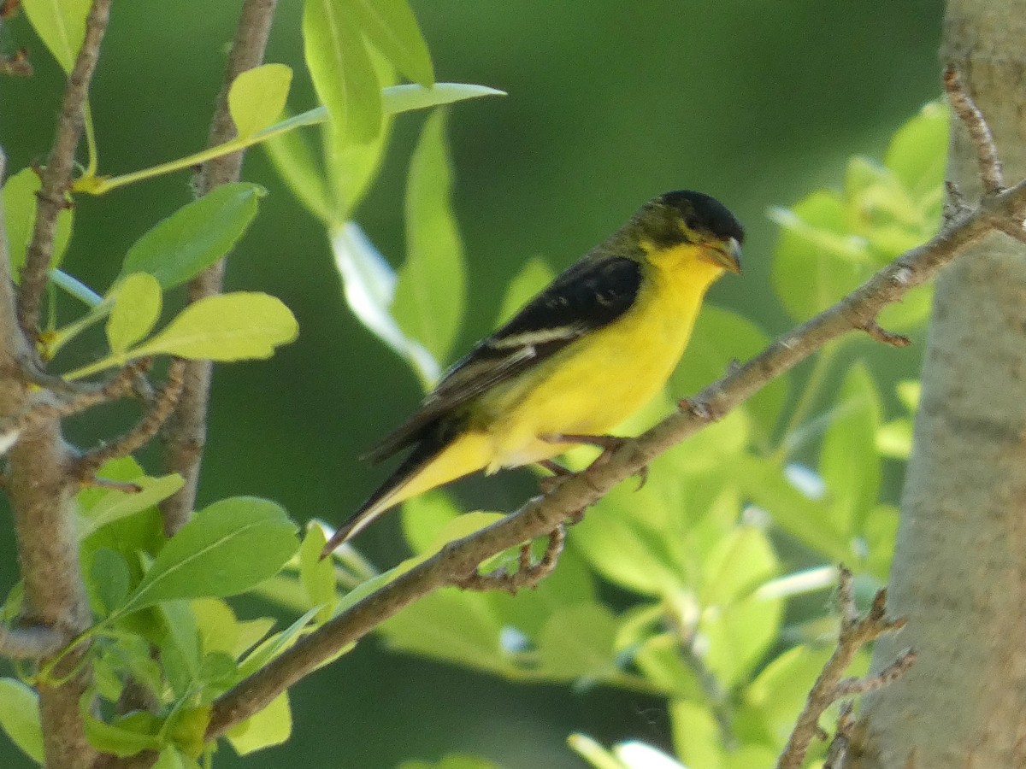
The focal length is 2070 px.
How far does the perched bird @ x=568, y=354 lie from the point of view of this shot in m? 0.392 meters
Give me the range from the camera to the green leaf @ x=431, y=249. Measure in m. 0.334 meters
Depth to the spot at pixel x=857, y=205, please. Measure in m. 0.363 meters
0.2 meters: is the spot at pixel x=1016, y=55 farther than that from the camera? Yes
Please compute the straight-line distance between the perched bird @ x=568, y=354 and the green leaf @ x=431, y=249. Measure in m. 0.064 meters
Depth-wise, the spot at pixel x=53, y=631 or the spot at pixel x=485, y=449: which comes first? The spot at pixel x=53, y=631
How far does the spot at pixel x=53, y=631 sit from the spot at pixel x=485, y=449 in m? 0.142 meters
